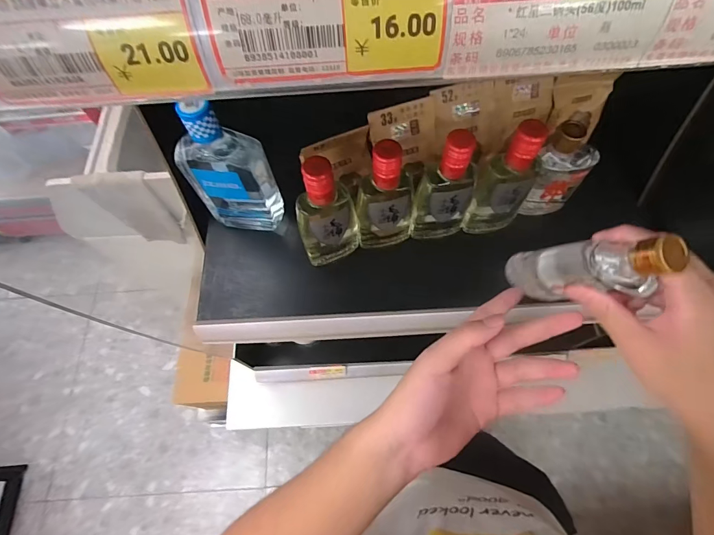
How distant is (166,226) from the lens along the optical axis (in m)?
0.81

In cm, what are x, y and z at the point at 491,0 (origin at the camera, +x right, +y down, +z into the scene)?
(3.8, -7.5, 10.7)

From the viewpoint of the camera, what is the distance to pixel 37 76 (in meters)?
0.12

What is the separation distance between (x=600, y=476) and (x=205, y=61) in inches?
71.73

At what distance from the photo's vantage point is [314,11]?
10.7cm

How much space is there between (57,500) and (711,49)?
6.831 ft

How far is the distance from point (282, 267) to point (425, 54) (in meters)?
0.41

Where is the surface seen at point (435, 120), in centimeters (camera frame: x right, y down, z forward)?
(8.0, -15.0, 38.5)

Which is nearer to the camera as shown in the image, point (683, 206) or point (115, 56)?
point (115, 56)

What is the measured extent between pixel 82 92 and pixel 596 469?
182.8 cm

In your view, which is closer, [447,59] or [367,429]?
[447,59]

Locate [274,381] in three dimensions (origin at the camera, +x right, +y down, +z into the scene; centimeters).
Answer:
(-15.3, 21.1, 70.4)

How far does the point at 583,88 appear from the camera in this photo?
1.340ft

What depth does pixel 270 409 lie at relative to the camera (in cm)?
69.4

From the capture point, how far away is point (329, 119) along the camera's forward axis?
0.55 meters

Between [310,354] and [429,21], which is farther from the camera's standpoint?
[310,354]

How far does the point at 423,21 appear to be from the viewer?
109 mm

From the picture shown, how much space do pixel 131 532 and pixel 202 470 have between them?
0.970 feet

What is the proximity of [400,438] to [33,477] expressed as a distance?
189.8cm

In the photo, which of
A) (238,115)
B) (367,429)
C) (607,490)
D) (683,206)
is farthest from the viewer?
(607,490)

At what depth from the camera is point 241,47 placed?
0.11 metres

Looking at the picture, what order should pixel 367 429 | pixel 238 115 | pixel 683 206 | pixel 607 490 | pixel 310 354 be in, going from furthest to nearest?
pixel 607 490 > pixel 310 354 > pixel 683 206 > pixel 238 115 > pixel 367 429

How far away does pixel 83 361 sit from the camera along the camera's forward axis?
1648 millimetres
